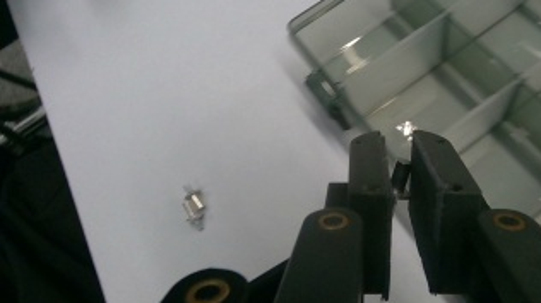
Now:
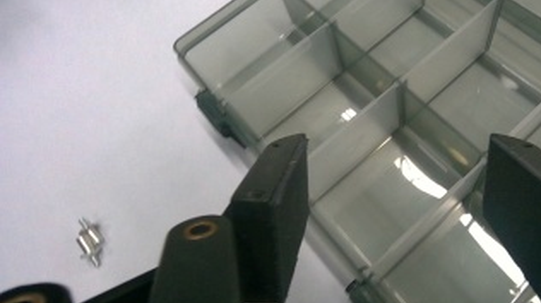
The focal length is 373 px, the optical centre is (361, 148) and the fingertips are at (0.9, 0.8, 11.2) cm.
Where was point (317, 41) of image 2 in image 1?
[430, 32]
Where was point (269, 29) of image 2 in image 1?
[369, 14]
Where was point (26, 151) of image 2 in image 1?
[132, 116]
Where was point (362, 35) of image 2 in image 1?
[471, 27]
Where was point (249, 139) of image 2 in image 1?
[355, 122]
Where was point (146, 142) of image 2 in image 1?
[243, 116]
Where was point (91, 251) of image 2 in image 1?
[195, 216]
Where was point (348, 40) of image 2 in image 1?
[463, 33]
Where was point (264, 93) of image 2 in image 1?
[373, 78]
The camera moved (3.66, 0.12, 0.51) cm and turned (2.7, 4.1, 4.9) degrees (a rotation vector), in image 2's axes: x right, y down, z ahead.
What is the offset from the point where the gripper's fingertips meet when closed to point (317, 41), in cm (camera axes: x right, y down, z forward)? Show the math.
Match in image 1: (430, 32)
Lens distortion: small
With the camera's turn undone = (430, 32) rotated by (-2.7, -4.1, -4.9) degrees = (393, 48)
Parallax in x = 393 - 317 = 76 px
Pixels from centre = 393 - 361 = 32 px
Depth = (focal length · move right - pixels from centre · move ahead) / parallax = (373 · 3.66 - 32 · 0.51) / 76 = (1365.18 - 16.32) / 76 = 1348.86 / 76 = 17.7 cm
Right of the camera = (x - centre x) · depth / focal length = (317 - 361) · 17.7 / 373 = -2.1 cm
Down from the camera = (y - centre y) · depth / focal length = (41 - 148) · 17.7 / 373 = -5.1 cm
From the fingertips = (right, down, depth) - fingertips = (-2.1, -5.1, 17.7) - (0.9, 0.8, 11.2) = (-3.0, -5.9, 6.5) cm
Would the fingertips close on that exact spot? no
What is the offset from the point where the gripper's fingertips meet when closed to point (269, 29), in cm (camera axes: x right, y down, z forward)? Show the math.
Match in image 1: (369, 14)
Lens distortion: small
With the camera's turn undone = (369, 14) rotated by (-2.7, -4.1, -4.9) degrees = (332, 34)
Parallax in x = 332 - 269 = 63 px
Pixels from centre = 332 - 361 = -29 px
Depth = (focal length · move right - pixels from centre · move ahead) / parallax = (373 · 3.66 - (-29) · 0.51) / 63 = (1365.18 - (-14.79)) / 63 = 1379.97 / 63 = 21.9 cm
Right of the camera = (x - centre x) · depth / focal length = (269 - 361) · 21.9 / 373 = -5.4 cm
Down from the camera = (y - centre y) · depth / focal length = (29 - 148) · 21.9 / 373 = -7.0 cm
From the fingertips = (right, down, depth) - fingertips = (-5.4, -7.0, 21.9) - (0.9, 0.8, 11.2) = (-6.3, -7.8, 10.7) cm
Would the fingertips close on that exact spot? no
